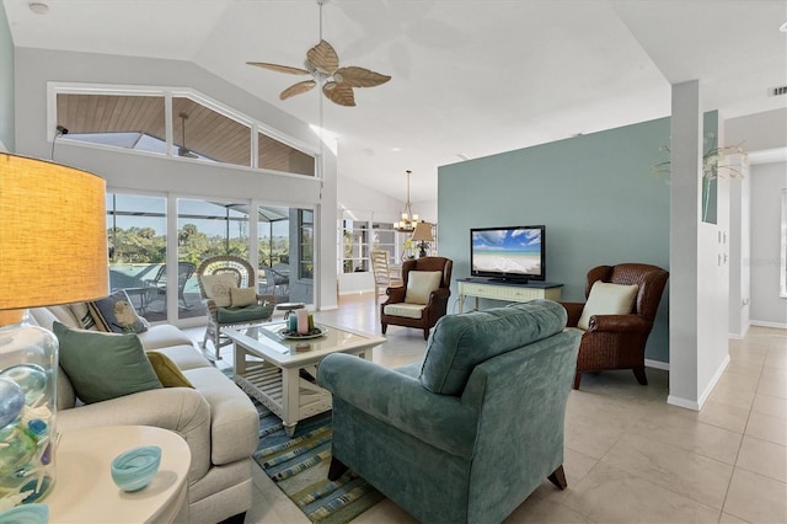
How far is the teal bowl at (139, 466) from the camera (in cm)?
88.4
